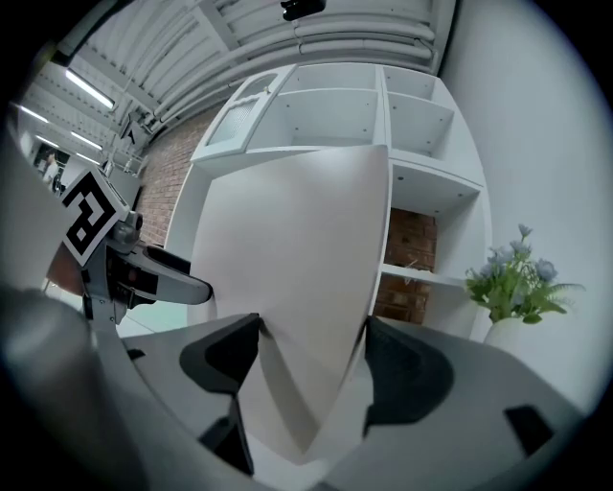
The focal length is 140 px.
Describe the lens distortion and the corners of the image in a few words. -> Strong fisheye distortion with dark corners.
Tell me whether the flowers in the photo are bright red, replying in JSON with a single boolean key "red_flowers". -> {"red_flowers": false}
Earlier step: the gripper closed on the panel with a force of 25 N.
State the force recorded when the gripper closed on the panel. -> The gripper closed on the panel with a force of 25 N.
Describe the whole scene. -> A gripper's dark-tipped jaws are in front of a large white panel at a white shelving unit with open compartments. Blue flowers with green leaves stand on the right, and another gripper with a black-and-white square marker is on the left. Behind them are a brick wall and a white ceiling with pipes and strip lights.
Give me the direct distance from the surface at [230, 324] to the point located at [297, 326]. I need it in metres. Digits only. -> 0.040
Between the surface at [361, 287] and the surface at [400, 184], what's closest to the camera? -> surface at [361, 287]
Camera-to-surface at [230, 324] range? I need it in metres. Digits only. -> 0.067
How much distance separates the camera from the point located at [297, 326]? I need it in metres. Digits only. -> 0.085
